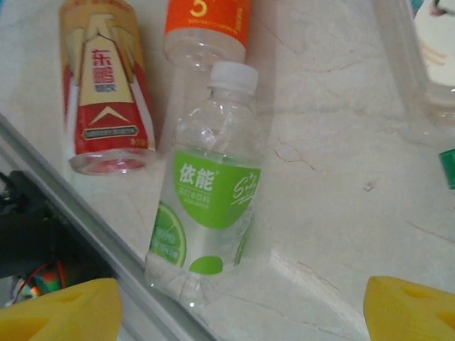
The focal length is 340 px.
Moving the red-and-tan-label bottle at (103,90) only sideways to close the gap with the orange-label bottle at (207,8), does it go right or left?
right
If I crop a thin strip at a time from the right side, which of the orange-label bottle at (207,8) or the red-and-tan-label bottle at (103,90) stays in the picture longer?
the red-and-tan-label bottle
Treating the picture as a map oriented with south at the top, which is further south: the red-and-tan-label bottle at (103,90) or the orange-label bottle at (207,8)?
the orange-label bottle
